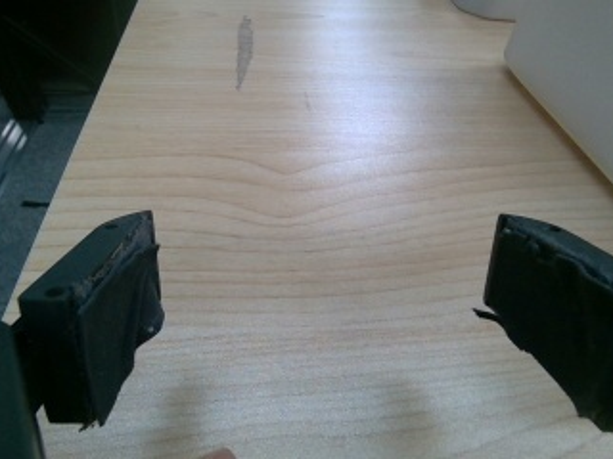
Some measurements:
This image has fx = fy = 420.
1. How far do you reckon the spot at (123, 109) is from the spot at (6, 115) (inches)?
45.2 in
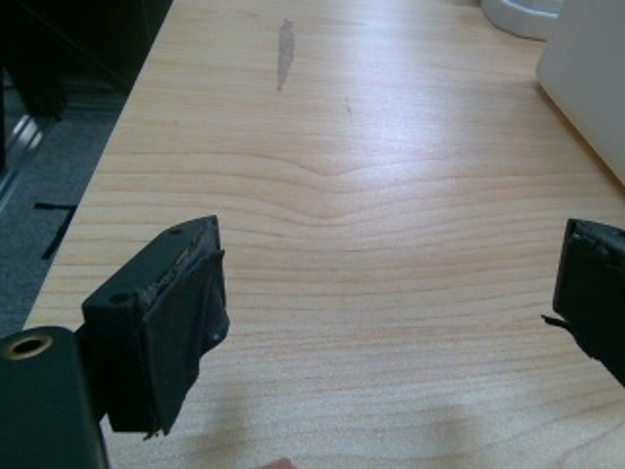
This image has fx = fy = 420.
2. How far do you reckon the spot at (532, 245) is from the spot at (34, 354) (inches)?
6.3 in
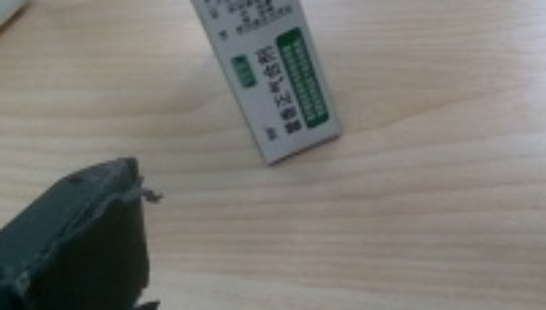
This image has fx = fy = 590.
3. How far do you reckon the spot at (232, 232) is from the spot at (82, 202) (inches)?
4.0 in
